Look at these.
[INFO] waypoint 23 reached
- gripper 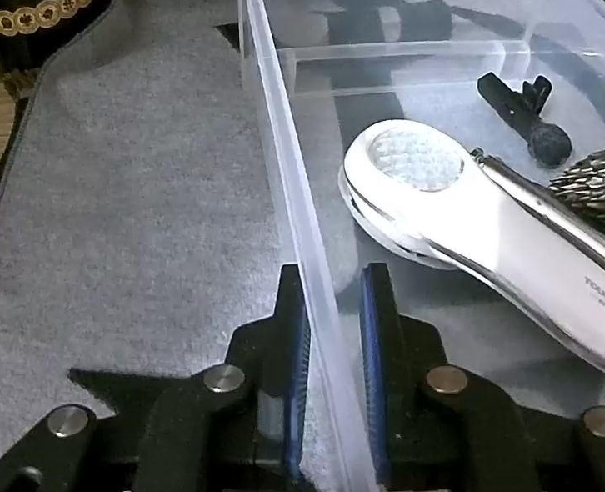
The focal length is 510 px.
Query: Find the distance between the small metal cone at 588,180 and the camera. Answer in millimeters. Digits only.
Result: 185
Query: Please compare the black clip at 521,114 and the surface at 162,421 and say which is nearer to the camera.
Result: surface at 162,421
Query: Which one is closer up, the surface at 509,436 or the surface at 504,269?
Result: surface at 509,436
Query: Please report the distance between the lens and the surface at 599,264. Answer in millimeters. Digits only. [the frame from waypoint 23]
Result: 161
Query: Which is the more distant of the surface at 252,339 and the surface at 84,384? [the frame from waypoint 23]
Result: surface at 84,384
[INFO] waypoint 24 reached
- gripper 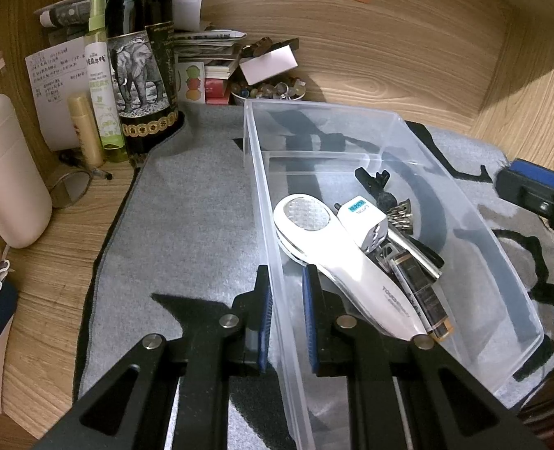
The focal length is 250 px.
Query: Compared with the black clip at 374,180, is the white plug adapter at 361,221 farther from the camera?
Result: No
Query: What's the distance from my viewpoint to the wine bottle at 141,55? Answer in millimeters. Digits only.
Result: 163
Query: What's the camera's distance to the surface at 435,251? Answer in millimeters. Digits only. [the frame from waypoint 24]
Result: 194
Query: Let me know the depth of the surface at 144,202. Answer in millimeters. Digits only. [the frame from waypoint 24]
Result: 217
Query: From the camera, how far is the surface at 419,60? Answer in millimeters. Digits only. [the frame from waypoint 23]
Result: 249
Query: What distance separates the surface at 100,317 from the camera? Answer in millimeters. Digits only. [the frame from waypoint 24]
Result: 147
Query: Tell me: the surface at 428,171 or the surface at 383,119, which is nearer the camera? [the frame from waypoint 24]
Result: surface at 428,171
